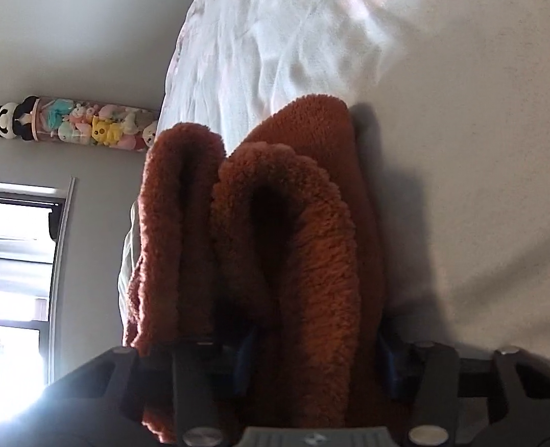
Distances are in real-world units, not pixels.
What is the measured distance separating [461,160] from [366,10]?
11.2 centimetres

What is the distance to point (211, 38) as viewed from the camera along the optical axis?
0.581m

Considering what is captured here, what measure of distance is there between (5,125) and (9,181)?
0.350 m

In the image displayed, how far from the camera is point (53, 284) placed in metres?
1.724

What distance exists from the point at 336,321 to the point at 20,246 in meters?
3.409

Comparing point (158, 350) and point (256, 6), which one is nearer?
point (158, 350)

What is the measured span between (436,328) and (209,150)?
0.097 m

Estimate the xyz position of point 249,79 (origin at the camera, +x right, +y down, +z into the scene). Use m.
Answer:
(-0.026, -0.137, 0.347)

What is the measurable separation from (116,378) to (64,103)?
93.50 inches

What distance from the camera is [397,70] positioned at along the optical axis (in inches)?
6.08

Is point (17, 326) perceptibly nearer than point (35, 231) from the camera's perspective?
Yes

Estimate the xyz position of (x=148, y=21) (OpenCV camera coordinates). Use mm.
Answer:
(-689, -1055, 1730)

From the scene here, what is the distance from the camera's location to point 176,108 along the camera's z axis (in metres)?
0.823

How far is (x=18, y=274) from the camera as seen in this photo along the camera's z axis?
2672 mm

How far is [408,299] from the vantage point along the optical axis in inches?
5.45

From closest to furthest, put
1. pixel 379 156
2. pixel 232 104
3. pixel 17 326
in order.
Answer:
pixel 379 156 → pixel 232 104 → pixel 17 326

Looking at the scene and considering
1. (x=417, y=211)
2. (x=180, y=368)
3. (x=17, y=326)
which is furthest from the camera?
(x=17, y=326)

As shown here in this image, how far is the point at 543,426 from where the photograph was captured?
0.047 metres

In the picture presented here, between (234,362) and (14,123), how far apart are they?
8.150ft

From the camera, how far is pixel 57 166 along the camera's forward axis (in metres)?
2.038

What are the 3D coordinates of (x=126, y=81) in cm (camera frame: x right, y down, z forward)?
(-89.2, -82.9, 202.9)

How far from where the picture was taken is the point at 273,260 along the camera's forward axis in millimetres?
113
